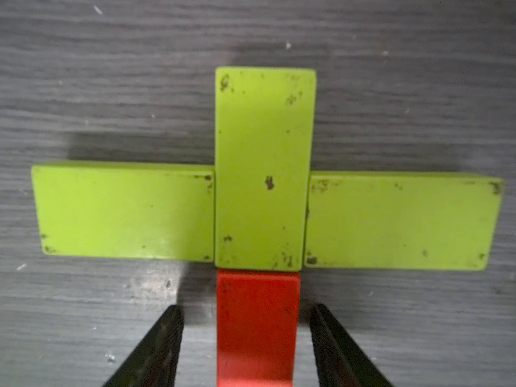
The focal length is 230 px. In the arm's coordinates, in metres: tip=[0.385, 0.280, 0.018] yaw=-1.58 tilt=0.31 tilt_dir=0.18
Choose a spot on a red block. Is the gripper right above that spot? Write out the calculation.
Red block: at (257, 325)
Where the gripper would land: (251, 315)
Offset right in the picture ≈ 0.003 m
Offset up in the picture ≈ 0.009 m (measured parallel to the ground, though from here the point appears below the landing spot)
Picture right, in the arm's axes = (cos(yaw), sin(yaw)) = (cos(-1.58), sin(-1.58)) = (-0.009, -1.000)
Picture up, in the arm's axes = (-sin(yaw), cos(yaw)) = (1.000, -0.009)
Move = offset right · picture right + offset up · picture up = 0.003 · (-0.009, -1.000) + 0.009 · (1.000, -0.009) = (0.009, -0.003) m
Goal = tip + move = (0.385, 0.280) + (0.009, -0.003) = (0.394, 0.277) m
Length of the move = √(0.009² + (-0.003)²) = 0.009 m
Lined up (within 0.02 m)? 0.009 < 0.02, so yes
